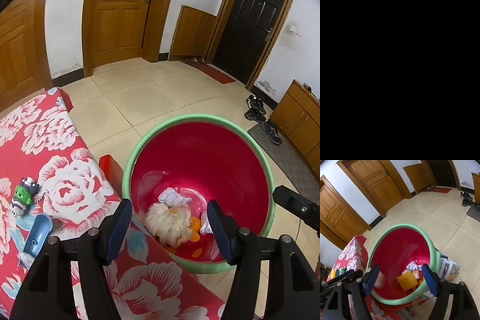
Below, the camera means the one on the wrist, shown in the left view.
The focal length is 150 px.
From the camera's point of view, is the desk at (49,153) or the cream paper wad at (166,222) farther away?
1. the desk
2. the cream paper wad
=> 2.
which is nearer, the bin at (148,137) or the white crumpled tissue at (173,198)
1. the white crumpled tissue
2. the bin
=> 2.
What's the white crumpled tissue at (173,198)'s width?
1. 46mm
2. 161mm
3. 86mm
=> 1.
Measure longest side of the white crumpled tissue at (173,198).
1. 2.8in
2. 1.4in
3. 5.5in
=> 1.
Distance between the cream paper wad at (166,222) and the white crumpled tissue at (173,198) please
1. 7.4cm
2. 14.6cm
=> 1.
